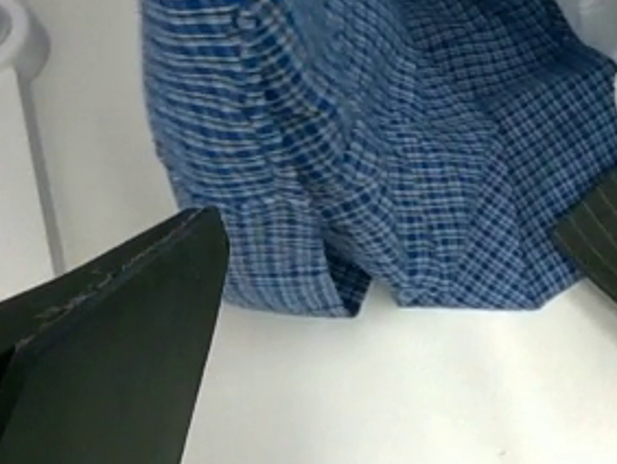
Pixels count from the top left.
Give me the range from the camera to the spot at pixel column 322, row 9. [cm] 27.8
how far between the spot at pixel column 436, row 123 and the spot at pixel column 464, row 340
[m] 0.116
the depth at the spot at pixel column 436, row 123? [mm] 415
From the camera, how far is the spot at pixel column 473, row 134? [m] 0.418
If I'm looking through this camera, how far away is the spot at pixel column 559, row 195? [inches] 17.7
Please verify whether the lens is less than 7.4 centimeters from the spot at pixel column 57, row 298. no
